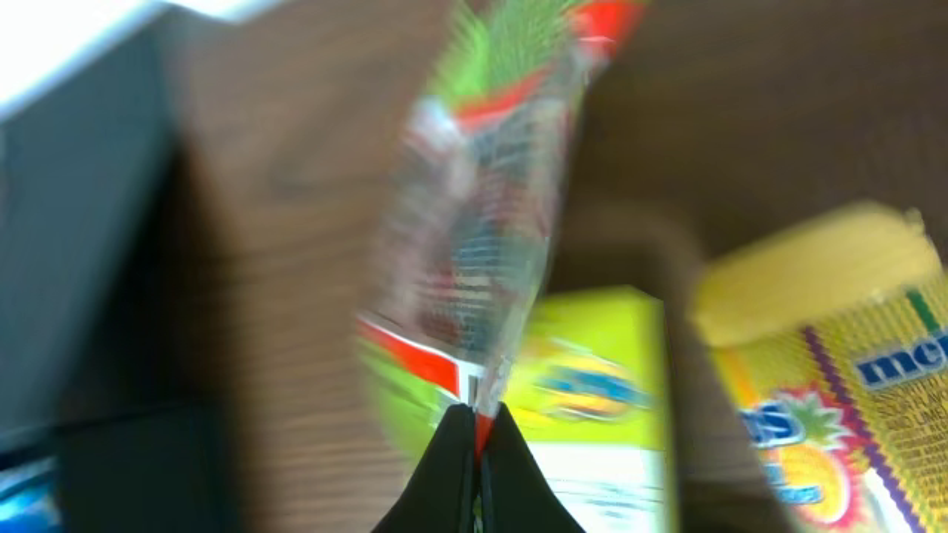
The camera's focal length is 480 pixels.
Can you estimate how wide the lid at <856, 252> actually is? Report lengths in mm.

23

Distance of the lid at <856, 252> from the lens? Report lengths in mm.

110

